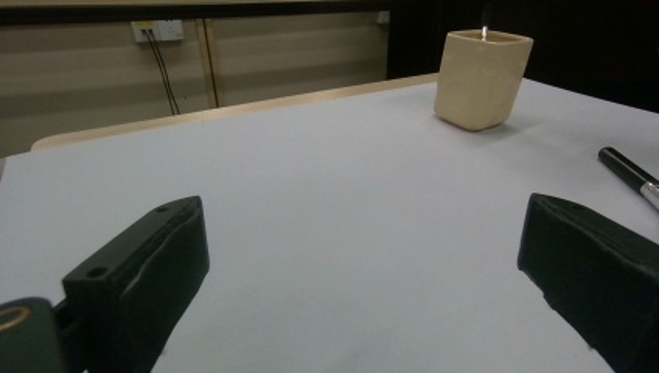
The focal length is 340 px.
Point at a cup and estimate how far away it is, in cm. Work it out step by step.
Location: (484, 64)
Edges: (440, 72), (518, 87)
Size in the image = √((518 - 440)² + (87 - 72)²) = 79 px
Real size ≈ 9.6 cm
Distance = focal length × real size / size in the image = 340 × 9.6 / 79 = 41.3 cm
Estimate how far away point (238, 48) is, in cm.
147.6
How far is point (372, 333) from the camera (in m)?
0.193
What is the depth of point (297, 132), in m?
0.416
